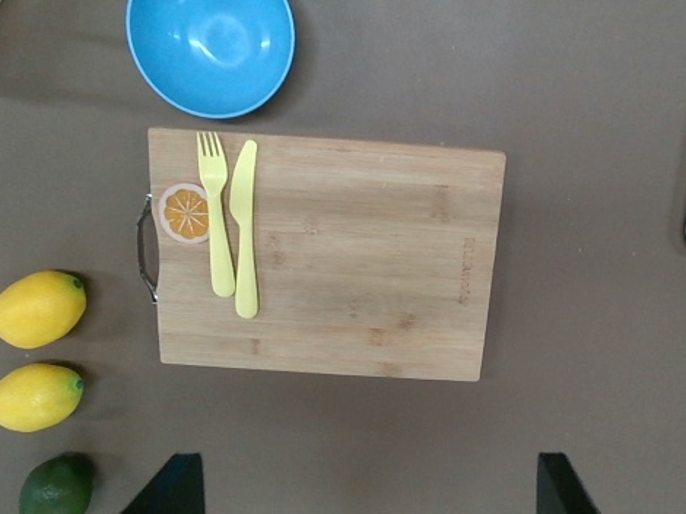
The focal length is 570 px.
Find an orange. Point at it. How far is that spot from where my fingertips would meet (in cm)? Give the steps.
Where the fingertips would meet: pixel (371, 465), depth ~ 16.4 cm
Orange: pixel (184, 202), depth ~ 52.5 cm
Ahead = object depth - fingertip depth = 52.5 - 16.4 = 36.1 cm
Right of the fingertips ~ -19.7 cm
Down from the fingertips ~ -10.8 cm
Total distance = sqrt(ahead**2 + right**2 + down**2) = sqrt(36.1**2 + (-19.7)**2 + (-10.8)**2) = 42.5 cm
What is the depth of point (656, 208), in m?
0.56
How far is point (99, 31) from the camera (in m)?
0.50
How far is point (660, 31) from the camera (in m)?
0.51
